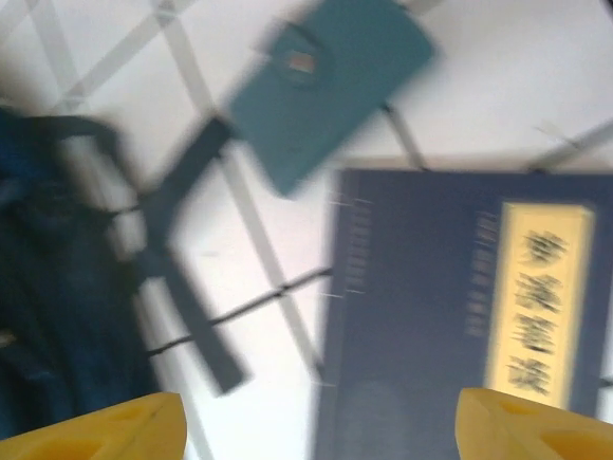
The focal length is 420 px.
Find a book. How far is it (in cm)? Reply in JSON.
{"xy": [448, 338], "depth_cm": 20.0}
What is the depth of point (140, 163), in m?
0.287
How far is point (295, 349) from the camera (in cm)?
24.3
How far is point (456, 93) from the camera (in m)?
0.203
